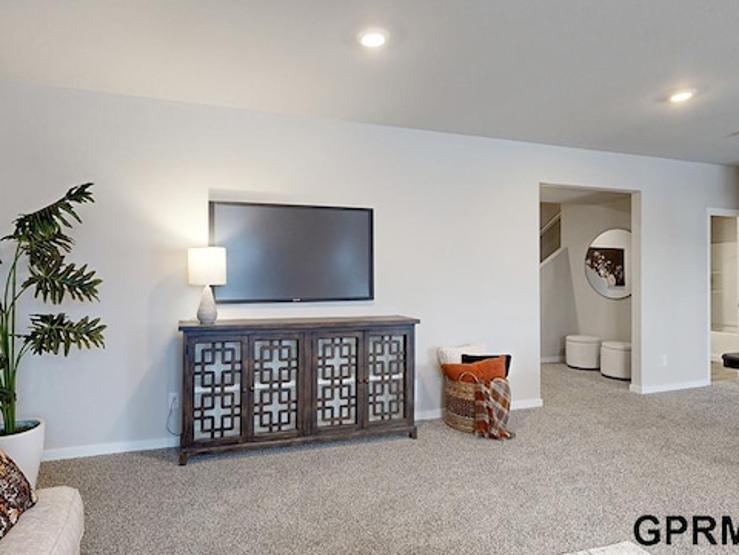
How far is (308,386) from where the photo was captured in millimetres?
3211

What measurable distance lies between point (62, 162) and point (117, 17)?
4.07 feet

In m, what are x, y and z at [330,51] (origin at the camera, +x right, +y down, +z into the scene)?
(-0.23, -1.25, 2.58)

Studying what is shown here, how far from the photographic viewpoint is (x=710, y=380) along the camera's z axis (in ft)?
18.5

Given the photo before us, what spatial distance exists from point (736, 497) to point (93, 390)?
3.89m

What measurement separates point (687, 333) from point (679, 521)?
3.56 m

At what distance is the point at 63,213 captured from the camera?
295cm

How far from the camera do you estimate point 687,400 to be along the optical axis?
4857 millimetres

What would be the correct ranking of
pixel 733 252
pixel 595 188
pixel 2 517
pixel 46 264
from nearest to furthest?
pixel 2 517, pixel 46 264, pixel 595 188, pixel 733 252

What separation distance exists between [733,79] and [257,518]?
12.7ft

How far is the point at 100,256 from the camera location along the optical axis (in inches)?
119

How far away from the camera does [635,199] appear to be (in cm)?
521

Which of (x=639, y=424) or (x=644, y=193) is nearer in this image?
(x=639, y=424)

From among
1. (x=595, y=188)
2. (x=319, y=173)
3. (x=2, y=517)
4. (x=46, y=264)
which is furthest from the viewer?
(x=595, y=188)

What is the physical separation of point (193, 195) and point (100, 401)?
5.16ft

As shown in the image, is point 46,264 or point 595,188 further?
point 595,188

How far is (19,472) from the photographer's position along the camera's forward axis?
5.14ft

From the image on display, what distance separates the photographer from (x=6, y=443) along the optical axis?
2.18m

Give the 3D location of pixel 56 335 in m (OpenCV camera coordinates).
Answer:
(-1.71, 0.32, 2.39)

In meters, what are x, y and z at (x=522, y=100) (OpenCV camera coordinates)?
(1.07, -1.25, 3.44)

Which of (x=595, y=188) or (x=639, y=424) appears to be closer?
(x=639, y=424)

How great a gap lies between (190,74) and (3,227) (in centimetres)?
156

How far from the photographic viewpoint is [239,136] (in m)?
3.41
